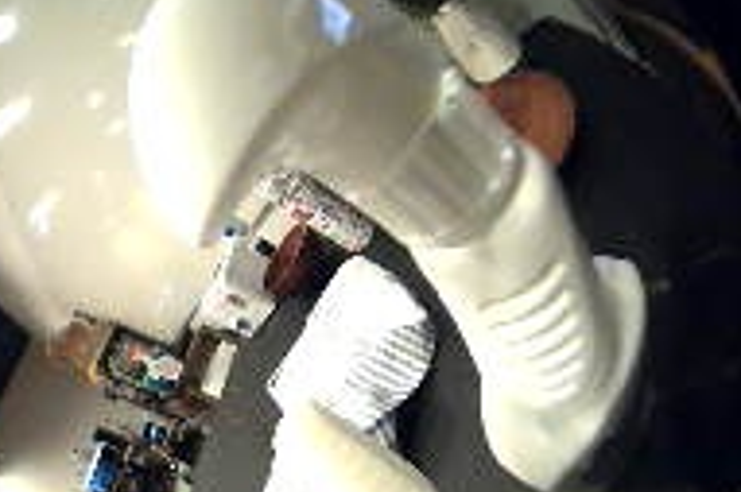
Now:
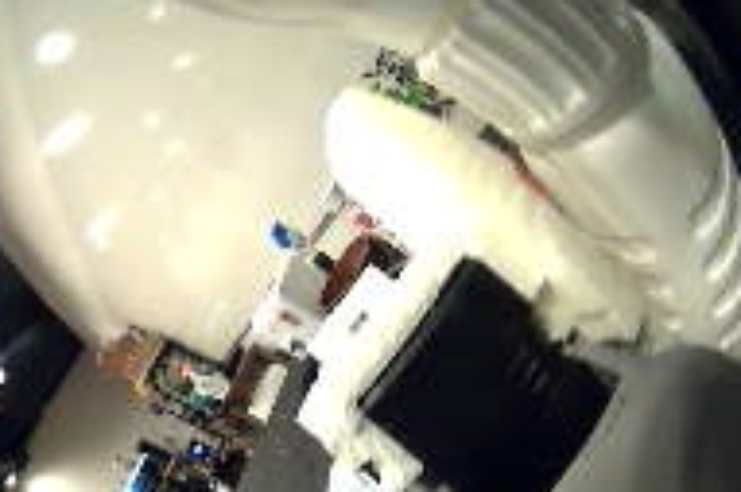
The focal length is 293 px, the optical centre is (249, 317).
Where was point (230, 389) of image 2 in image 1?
[183, 369]
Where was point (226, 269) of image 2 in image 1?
[173, 253]
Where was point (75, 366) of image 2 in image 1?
[23, 359]
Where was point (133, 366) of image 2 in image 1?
[83, 354]
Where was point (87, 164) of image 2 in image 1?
[30, 153]
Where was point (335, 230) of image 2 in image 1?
[275, 220]
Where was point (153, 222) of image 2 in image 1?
[98, 209]
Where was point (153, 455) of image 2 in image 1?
[110, 442]
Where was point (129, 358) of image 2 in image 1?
[79, 346]
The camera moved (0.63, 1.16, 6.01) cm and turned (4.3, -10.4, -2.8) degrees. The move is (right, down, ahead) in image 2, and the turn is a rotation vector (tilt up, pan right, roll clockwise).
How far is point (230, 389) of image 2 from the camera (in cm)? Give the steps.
In image 1: (183, 369)
Lens distortion: small
Corrected for the turn = (183, 369) rotated by (-4.3, 10.4, 2.8) degrees = (234, 389)
Shift in x = 234 - 230 = 4 px, too small to triangulate
Depth ≈ 155.3 cm
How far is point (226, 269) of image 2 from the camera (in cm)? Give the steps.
In image 1: (173, 253)
Lens distortion: small
Corrected for the turn = (173, 253) rotated by (-4.3, 10.4, 2.8) degrees = (231, 275)
Shift in y = 275 - 269 = 6 px, too small to triangulate
Depth ≈ 132.7 cm
